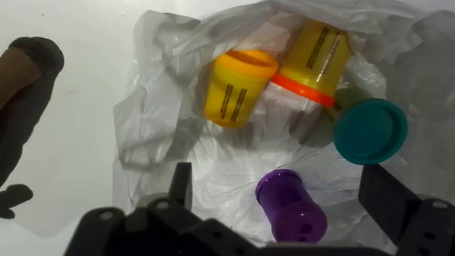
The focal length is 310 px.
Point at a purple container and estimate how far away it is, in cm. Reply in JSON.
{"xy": [291, 208], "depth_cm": 25.1}
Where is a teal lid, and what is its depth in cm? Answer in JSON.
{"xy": [371, 131], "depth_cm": 23.1}
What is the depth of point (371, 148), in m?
0.235
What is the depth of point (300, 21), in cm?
22.0
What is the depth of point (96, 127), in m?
0.286
